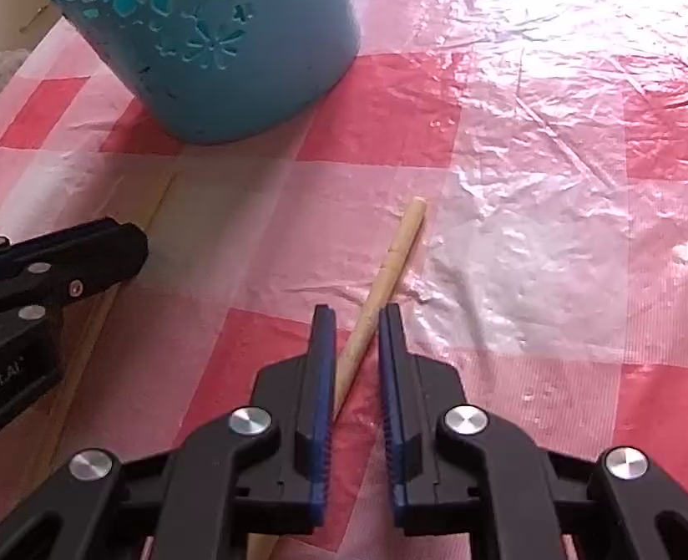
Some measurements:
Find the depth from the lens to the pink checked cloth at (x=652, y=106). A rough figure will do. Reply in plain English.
Approximately 139 millimetres.

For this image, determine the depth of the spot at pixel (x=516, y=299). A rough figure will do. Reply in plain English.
About 127 millimetres from the camera.

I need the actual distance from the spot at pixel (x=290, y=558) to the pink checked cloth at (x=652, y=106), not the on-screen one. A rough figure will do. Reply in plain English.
It comes to 170 millimetres.

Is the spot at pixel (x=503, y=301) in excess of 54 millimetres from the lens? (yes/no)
Yes

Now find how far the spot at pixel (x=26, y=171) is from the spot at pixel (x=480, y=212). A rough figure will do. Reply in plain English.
It comes to 231 millimetres.

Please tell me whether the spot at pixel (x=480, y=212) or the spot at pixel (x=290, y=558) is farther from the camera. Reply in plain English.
Farther: the spot at pixel (x=480, y=212)

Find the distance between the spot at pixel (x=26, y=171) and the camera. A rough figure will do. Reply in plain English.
That's 233 millimetres.

